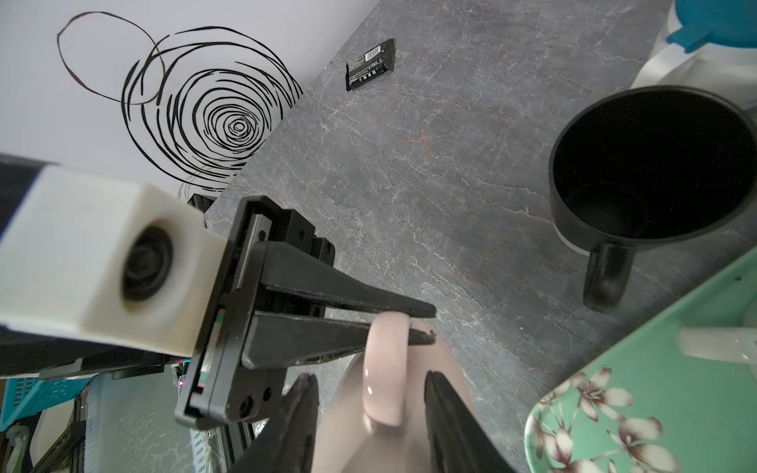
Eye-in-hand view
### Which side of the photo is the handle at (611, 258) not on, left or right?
Left.

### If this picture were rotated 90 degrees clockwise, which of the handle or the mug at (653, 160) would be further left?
The handle.

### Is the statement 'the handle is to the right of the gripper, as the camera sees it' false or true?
True.

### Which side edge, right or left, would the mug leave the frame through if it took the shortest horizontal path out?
Right.

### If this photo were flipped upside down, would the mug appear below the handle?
Yes.

